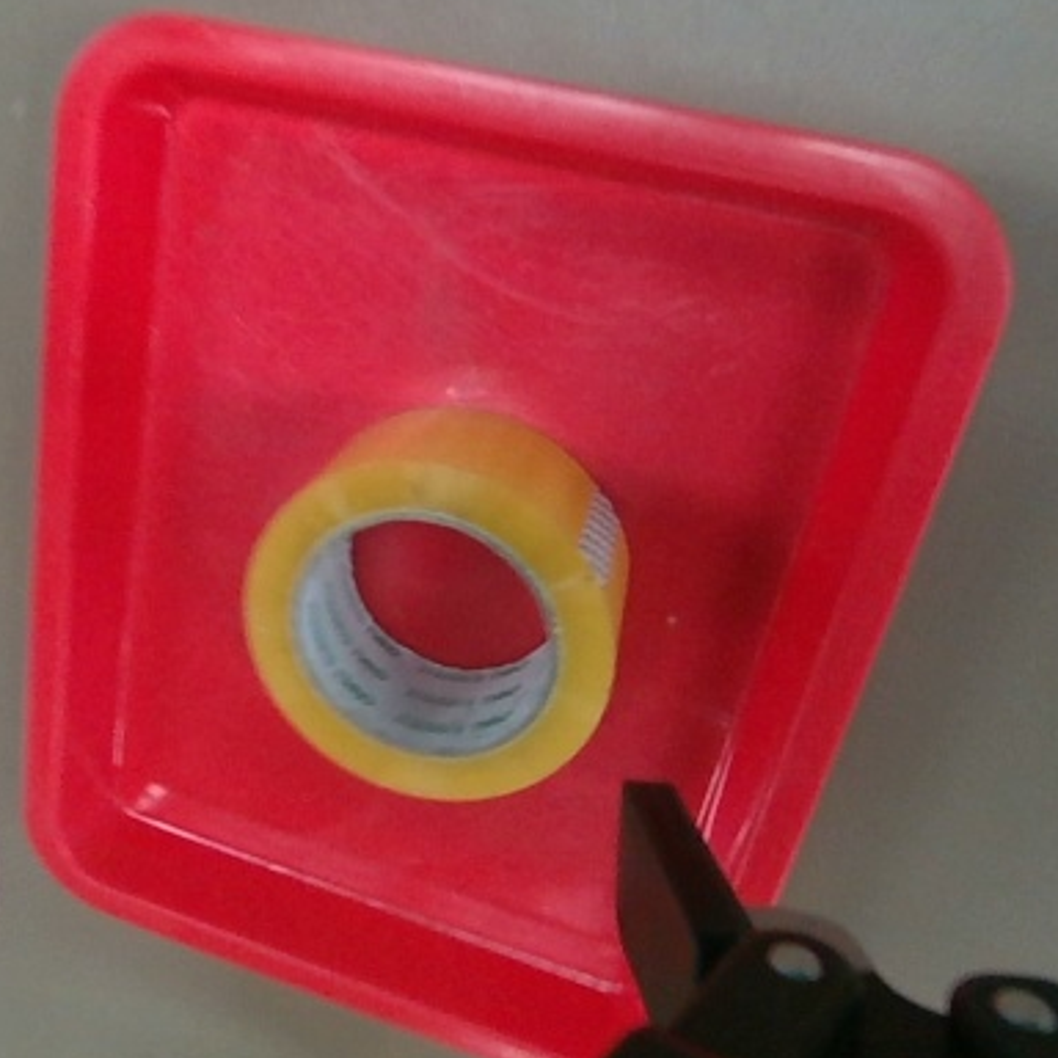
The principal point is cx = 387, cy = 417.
[request] Where in 3D space is the tape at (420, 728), relative to the camera? Use the camera axes x right, y down, z forward and give the answer in metres.
[reply] (0.010, 0.098, 0.334)
